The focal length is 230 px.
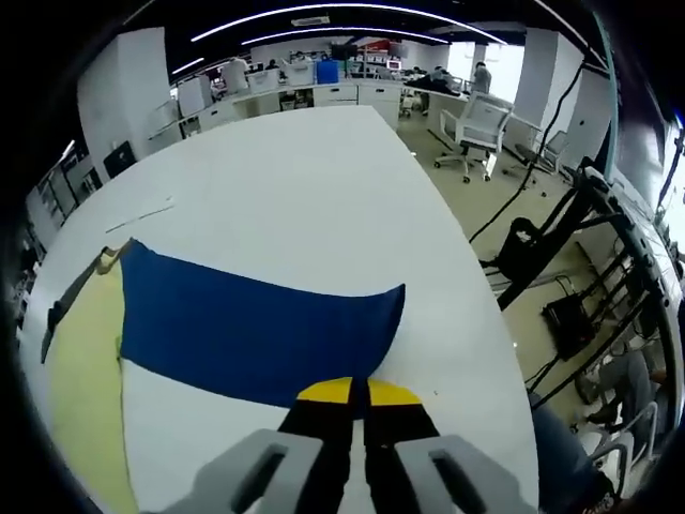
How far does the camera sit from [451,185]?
5.625ft

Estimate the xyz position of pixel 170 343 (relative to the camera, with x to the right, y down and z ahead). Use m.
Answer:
(-0.175, 0.066, 0.156)

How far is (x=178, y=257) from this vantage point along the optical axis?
0.224m

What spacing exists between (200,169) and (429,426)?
0.573 meters

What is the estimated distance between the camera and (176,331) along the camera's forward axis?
16.4cm

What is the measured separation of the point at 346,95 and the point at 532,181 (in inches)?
95.11

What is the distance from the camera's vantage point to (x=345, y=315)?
17.7 centimetres

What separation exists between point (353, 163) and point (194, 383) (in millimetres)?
377

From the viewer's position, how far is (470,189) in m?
1.710

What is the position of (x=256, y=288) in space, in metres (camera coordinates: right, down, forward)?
(-0.091, 0.013, 0.197)

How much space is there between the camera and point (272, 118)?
24.08 inches

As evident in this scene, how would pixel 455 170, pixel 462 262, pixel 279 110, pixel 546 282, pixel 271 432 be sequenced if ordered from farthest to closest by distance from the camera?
1. pixel 279 110
2. pixel 455 170
3. pixel 546 282
4. pixel 462 262
5. pixel 271 432

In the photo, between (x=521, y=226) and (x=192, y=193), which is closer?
(x=192, y=193)

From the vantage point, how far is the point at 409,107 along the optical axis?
3314 mm

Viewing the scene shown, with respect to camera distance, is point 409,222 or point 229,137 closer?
point 409,222

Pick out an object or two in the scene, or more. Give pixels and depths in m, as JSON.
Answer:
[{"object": "white office chair", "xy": [478, 123], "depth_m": 1.438}, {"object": "white worktop", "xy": [300, 181], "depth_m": 0.314}, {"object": "blue sleeve", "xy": [252, 327], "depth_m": 0.172}]

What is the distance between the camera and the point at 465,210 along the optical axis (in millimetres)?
1514

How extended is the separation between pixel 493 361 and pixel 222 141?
2.536 ft
